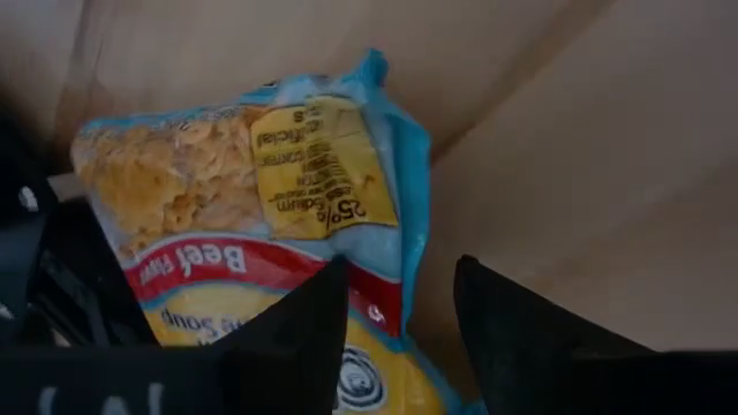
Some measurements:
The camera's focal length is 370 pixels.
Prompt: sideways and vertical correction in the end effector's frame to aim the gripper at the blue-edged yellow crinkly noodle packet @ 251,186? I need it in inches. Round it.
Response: To line the gripper up with the blue-edged yellow crinkly noodle packet @ 251,186 in its own frame, it should move 2 inches to the left and 1 inch up.

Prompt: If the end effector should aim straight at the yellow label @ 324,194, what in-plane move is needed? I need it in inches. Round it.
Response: Adjust 1 inch to the left and 1 inch up.

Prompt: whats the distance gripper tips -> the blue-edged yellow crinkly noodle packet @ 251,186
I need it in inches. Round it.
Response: Around 2 inches, I'd say.

